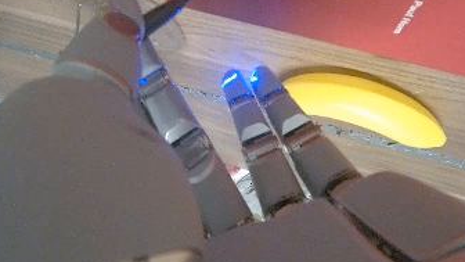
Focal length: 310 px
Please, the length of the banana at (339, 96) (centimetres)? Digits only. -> 13.9
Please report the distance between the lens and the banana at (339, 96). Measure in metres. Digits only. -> 0.254
